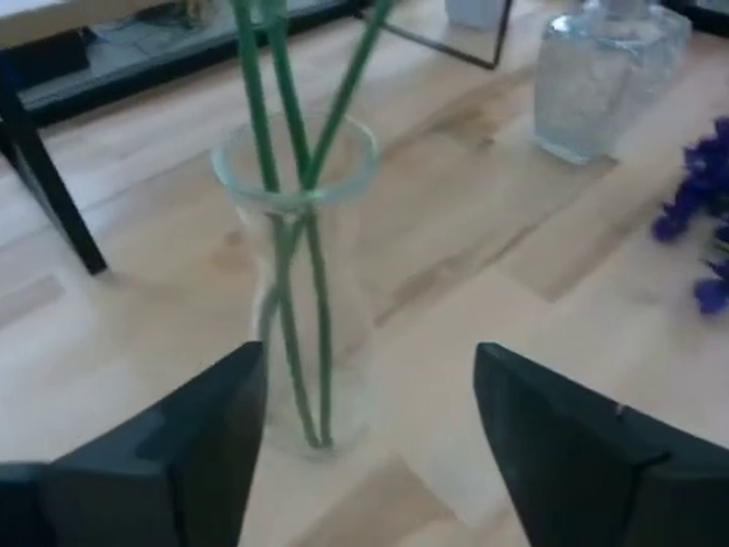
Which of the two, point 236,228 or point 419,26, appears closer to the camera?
point 236,228

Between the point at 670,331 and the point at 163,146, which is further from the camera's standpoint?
the point at 163,146

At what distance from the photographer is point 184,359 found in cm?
25.8

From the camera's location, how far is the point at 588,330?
278 mm

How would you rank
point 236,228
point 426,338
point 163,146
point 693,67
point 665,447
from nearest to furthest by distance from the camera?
1. point 665,447
2. point 426,338
3. point 236,228
4. point 163,146
5. point 693,67

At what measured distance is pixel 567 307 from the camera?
288 millimetres

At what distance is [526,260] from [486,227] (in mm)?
36

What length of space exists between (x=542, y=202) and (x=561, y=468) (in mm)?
302

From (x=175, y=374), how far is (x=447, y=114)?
1.023 feet

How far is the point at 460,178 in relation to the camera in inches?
14.57

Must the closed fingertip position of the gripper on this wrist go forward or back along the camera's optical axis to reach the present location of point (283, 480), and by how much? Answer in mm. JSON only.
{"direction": "forward", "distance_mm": 106}

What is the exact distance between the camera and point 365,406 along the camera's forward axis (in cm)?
24.3

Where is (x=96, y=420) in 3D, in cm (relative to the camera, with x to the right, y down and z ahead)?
(-13.3, 7.3, 23.2)

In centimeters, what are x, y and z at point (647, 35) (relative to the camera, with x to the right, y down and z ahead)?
(17.5, -14.7, 31.7)

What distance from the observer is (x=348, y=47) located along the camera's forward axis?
524 millimetres

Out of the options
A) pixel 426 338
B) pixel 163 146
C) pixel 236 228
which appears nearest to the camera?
pixel 426 338

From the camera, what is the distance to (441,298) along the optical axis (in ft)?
0.955

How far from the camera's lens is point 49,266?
30.0 centimetres

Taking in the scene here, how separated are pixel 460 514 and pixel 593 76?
0.279 metres

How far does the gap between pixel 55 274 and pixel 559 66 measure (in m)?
0.358

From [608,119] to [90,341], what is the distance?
35.7 cm

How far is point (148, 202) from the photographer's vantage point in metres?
0.346

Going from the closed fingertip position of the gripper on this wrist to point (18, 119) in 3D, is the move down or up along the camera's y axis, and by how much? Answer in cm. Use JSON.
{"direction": "up", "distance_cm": 8.9}

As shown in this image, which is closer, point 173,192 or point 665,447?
point 665,447

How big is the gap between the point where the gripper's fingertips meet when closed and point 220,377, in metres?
0.038

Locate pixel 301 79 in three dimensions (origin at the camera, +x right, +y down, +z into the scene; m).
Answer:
(-0.062, -0.188, 0.474)

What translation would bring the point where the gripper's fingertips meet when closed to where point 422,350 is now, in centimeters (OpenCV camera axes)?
(2.9, 2.1, 15.7)
